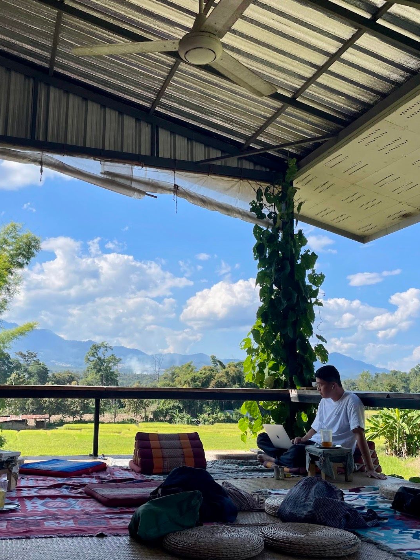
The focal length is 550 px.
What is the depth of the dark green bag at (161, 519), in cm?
239.8
